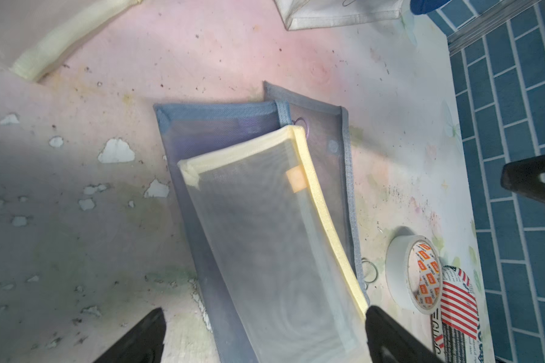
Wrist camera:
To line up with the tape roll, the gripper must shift right.
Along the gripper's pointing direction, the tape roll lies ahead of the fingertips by 108 millimetres.
